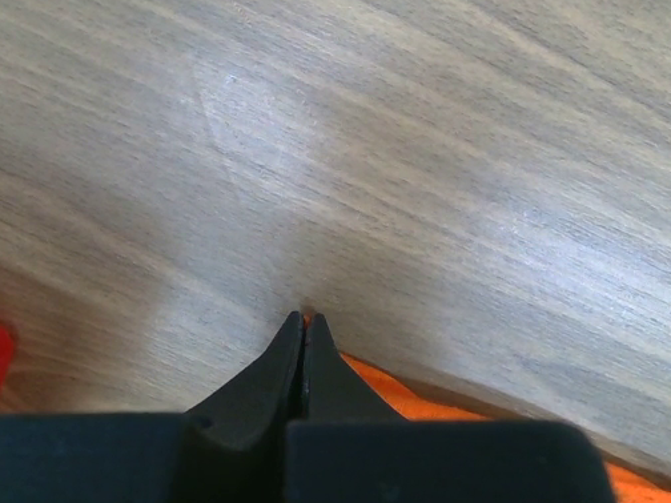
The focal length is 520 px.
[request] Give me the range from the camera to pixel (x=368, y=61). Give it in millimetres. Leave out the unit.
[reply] 139
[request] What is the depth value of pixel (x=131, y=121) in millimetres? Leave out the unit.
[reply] 145
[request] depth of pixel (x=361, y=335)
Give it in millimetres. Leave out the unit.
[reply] 153
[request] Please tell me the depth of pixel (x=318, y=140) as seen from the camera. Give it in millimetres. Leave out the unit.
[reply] 143
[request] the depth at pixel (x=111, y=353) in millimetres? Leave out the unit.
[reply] 159
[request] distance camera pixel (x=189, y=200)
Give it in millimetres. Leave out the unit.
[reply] 148
